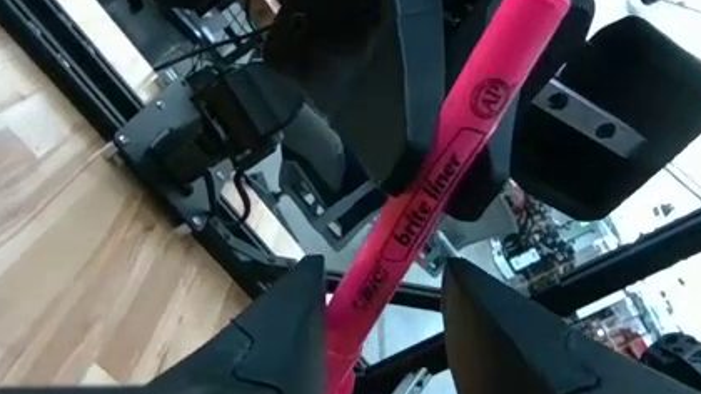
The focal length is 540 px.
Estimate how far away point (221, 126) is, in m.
0.528
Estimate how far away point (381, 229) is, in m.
0.104
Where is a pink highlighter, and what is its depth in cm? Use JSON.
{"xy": [534, 4], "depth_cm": 8.6}
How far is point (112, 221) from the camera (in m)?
0.480
